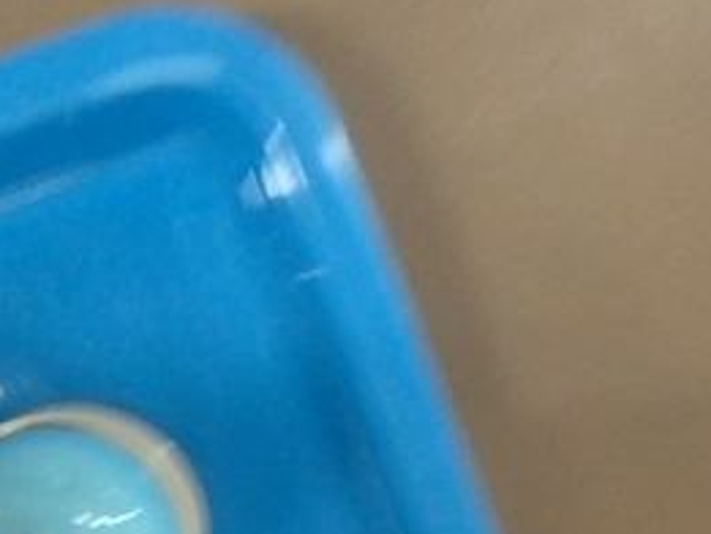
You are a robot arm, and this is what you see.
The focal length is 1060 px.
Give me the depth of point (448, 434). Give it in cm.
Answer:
about 23.2 cm
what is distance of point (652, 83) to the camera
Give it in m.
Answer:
about 0.257 m
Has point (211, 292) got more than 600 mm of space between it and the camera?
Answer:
no
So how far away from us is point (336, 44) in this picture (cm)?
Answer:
about 25.8 cm
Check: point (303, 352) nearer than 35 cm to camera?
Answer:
yes
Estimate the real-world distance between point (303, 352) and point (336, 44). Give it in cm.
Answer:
about 7.4 cm
